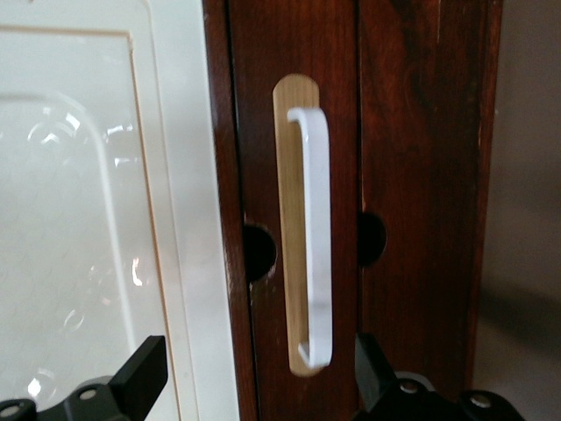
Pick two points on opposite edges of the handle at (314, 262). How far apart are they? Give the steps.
Physical span ~ 16.5 cm
Opposite edges: (307, 108), (319, 368)
Span in pixels = sqrt((319 - 307)**2 + (368 - 108)**2) = 260 px
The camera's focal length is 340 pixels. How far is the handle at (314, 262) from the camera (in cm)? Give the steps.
Distance from the camera = focal length * physical span / span in pixels = 340 * 16.5 / 260 = 21.6 cm
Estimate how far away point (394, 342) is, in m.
0.270
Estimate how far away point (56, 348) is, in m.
0.207
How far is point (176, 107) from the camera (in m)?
0.194
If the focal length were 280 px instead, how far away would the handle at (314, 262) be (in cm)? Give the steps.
Distance from the camera = focal length * physical span / span in pixels = 280 * 16.5 / 260 = 17.8 cm
